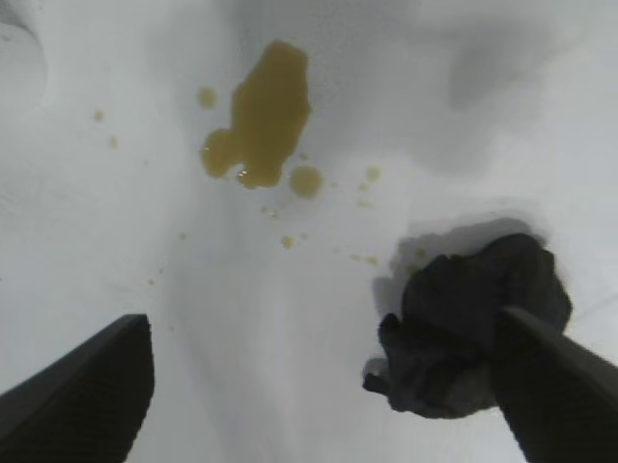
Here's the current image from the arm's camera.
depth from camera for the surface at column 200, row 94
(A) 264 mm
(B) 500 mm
(A) 264 mm
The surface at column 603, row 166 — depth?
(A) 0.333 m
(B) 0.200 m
(B) 0.200 m
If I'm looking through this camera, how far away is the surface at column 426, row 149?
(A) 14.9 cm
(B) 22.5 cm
(B) 22.5 cm
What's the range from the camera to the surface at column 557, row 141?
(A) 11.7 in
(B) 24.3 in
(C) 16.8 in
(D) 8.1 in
(D) 8.1 in
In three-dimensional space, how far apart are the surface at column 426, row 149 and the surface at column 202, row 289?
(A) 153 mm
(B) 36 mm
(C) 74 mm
(A) 153 mm
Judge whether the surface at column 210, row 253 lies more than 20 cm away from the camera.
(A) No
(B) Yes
(B) Yes
